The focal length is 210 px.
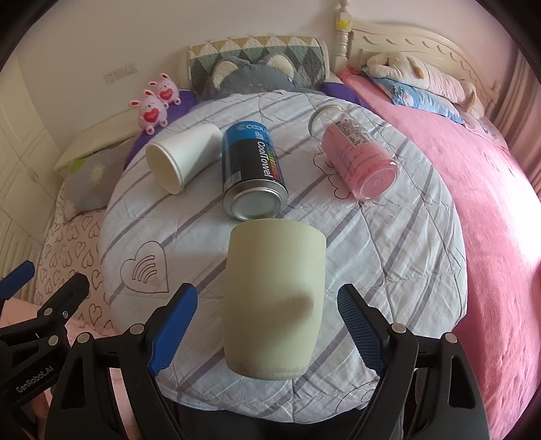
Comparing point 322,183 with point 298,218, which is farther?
point 322,183

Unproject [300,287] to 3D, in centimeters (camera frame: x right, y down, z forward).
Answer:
(2.1, 3.5, 12.6)

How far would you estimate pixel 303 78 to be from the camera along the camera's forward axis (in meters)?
0.809

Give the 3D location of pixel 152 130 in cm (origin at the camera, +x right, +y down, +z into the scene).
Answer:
(-40.6, -36.0, 59.5)

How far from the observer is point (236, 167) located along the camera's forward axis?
195 mm

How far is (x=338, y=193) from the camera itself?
0.812ft

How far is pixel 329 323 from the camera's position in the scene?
17.1cm

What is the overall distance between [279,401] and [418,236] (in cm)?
23.7

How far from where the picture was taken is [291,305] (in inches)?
4.77

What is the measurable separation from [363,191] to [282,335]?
0.182m

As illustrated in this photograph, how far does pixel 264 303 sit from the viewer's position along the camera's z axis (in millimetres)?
120

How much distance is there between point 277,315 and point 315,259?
0.046 m

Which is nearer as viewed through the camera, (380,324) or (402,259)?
(380,324)

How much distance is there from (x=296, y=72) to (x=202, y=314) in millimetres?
1022

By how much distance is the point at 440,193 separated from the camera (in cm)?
24.4

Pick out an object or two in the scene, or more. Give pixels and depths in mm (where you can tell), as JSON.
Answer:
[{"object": "pink blanket", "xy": [490, 220]}, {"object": "pink-filled glass jar", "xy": [358, 159]}, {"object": "pale green cup", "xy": [275, 301], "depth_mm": 121}, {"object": "striped quilt", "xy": [389, 243], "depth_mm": 207}, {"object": "white paper cup", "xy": [182, 157], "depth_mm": 215}]

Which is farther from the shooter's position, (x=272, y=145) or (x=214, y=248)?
(x=272, y=145)

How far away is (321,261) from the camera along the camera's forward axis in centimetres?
14.6
